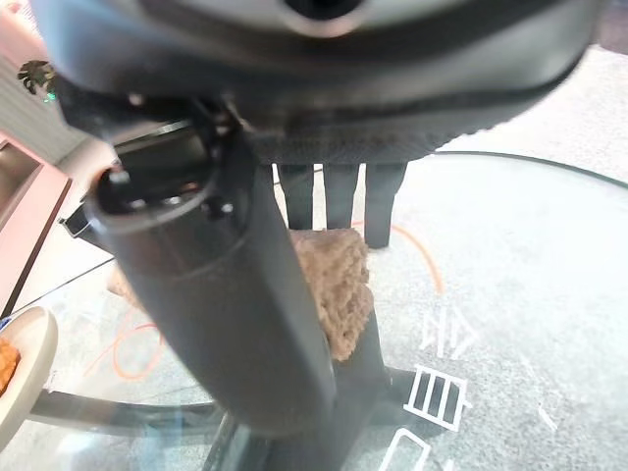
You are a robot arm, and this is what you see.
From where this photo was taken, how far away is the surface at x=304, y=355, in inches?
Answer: Close to 2.9 in.
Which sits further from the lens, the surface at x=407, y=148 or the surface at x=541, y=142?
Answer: The surface at x=541, y=142 is farther.
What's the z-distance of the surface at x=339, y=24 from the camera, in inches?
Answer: The camera is 1.6 in from the surface at x=339, y=24.
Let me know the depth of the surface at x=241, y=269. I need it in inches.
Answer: Looks like 2.2 in.
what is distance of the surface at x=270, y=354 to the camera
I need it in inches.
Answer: I'd estimate 2.7 in.
